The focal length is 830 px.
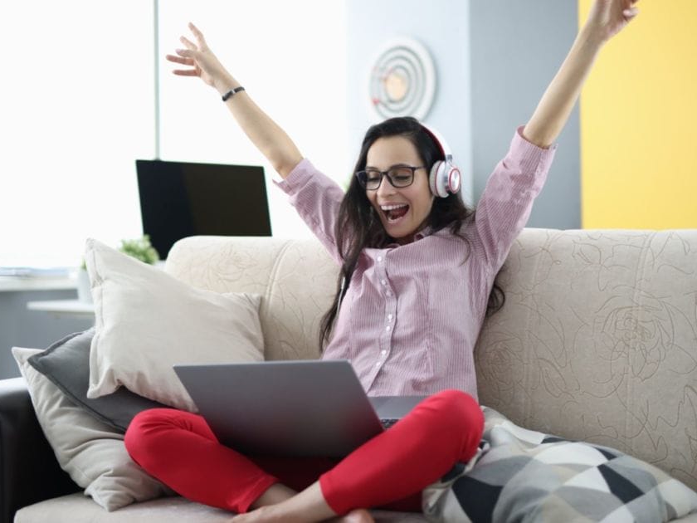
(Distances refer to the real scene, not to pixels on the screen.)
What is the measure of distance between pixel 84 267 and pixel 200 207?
0.47 m

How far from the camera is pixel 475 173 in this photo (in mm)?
4446

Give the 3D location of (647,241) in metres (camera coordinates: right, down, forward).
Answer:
(0.58, -0.04, 1.61)

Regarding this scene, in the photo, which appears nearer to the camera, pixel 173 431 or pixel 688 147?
pixel 173 431

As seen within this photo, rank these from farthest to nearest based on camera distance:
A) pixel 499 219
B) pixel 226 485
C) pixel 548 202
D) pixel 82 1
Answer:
pixel 548 202
pixel 82 1
pixel 499 219
pixel 226 485

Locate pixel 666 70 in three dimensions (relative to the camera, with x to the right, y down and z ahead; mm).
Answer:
(1488, -891, 3895)

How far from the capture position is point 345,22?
4992 millimetres

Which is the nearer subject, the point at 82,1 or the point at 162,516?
the point at 162,516

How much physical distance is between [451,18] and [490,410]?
11.3 ft

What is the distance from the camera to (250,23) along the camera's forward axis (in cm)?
464

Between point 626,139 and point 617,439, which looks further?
point 626,139

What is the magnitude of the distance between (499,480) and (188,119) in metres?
3.29

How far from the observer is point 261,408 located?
1.29 meters

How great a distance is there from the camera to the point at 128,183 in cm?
377

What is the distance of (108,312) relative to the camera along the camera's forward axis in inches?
66.1

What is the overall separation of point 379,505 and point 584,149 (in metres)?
3.22

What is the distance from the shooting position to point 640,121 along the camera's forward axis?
3.99 meters

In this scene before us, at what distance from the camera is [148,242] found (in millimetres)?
2761

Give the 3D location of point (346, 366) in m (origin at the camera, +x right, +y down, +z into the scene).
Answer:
(0.00, 0.15, 1.15)

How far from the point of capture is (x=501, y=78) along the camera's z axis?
4.43 m

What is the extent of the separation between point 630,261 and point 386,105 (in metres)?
3.41

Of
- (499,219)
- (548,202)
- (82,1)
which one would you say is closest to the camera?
(499,219)

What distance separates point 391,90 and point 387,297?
3.27 m
